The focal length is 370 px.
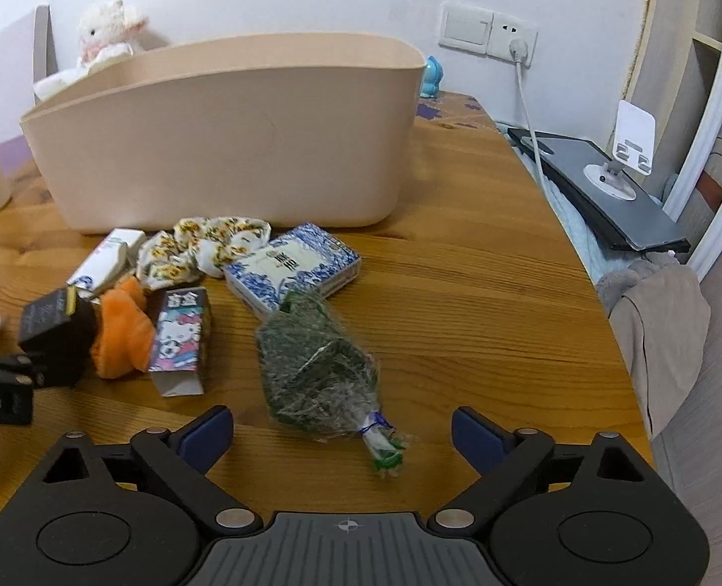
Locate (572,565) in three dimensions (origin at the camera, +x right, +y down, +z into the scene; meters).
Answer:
(0.033, 0.040, 0.038)

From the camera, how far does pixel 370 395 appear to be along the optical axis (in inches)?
6.17

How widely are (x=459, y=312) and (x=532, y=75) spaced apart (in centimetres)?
60.3

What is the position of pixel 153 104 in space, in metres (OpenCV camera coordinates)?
(-0.115, -0.109, 0.166)

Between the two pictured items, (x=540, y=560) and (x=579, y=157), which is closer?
(x=540, y=560)

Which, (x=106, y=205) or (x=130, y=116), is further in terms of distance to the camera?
(x=106, y=205)

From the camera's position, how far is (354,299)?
21.6 centimetres

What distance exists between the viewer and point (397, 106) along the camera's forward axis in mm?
191

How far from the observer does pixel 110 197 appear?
0.705 feet

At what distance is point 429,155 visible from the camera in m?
0.368

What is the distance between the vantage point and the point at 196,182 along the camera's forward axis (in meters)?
0.212

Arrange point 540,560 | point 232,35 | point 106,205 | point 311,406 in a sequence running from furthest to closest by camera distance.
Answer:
1. point 232,35
2. point 106,205
3. point 311,406
4. point 540,560

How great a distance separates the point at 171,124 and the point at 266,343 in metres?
0.140

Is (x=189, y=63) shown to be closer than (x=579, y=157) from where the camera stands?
Yes

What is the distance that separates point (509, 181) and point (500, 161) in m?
0.050

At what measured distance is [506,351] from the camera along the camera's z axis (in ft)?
0.647

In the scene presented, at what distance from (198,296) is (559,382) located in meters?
0.201

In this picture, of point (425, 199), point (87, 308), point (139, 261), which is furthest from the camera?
point (425, 199)

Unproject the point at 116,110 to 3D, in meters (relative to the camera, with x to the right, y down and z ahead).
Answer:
(-0.141, -0.111, 0.164)

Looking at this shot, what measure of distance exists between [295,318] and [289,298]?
13 millimetres

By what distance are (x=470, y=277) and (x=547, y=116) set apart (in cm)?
58.9

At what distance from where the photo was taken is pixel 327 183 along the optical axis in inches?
8.70

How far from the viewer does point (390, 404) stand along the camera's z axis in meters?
0.170
